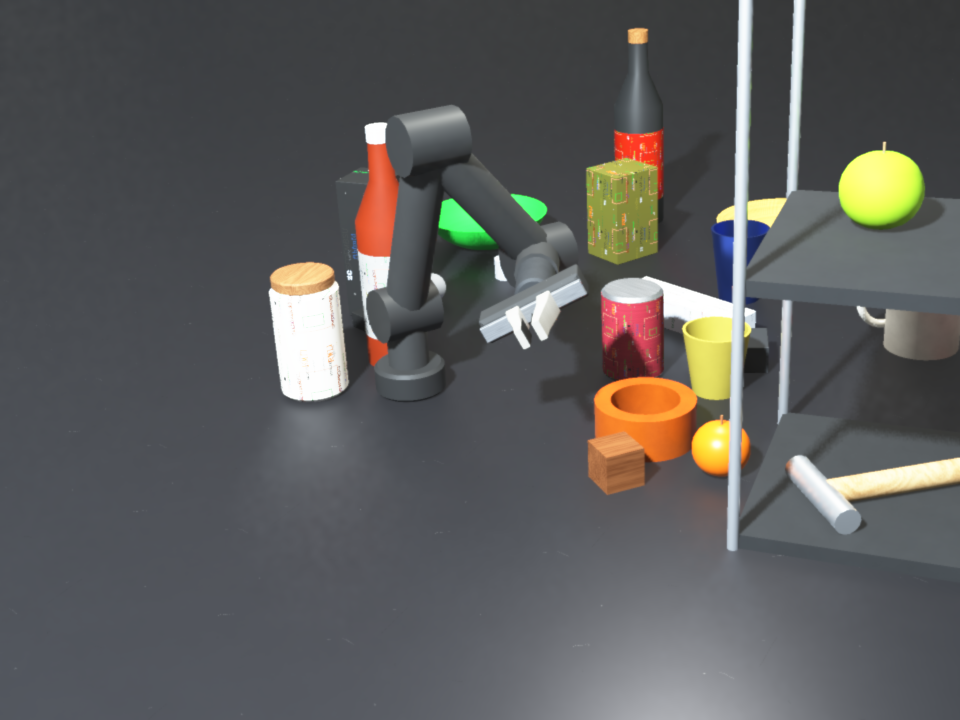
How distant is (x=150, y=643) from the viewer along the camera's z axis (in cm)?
118.1

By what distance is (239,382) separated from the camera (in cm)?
167.3

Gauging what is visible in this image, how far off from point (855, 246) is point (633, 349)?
0.410 m

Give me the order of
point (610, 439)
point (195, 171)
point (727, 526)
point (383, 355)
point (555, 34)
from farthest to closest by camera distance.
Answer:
point (555, 34) → point (195, 171) → point (383, 355) → point (610, 439) → point (727, 526)

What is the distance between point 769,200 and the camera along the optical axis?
2136mm

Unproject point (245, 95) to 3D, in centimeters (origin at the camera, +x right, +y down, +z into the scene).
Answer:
(-55.0, -62.0, 314.6)

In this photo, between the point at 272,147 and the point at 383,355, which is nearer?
the point at 383,355

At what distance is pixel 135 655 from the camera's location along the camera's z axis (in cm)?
116.6

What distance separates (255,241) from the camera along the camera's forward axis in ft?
7.117

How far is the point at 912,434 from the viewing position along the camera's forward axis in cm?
142.0

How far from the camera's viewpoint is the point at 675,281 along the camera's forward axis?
6.245 ft

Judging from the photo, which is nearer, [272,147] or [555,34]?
[272,147]

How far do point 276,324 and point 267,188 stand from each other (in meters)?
0.912

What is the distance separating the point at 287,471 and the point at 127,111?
1.850 meters

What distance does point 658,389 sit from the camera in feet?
4.890

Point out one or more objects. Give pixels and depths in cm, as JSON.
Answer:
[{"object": "cup", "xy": [711, 355], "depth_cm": 152.3}, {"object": "jar", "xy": [308, 332], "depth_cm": 156.6}]

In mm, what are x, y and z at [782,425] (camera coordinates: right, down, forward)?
(328, 71, 1455)

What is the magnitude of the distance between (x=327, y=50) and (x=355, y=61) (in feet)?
0.617
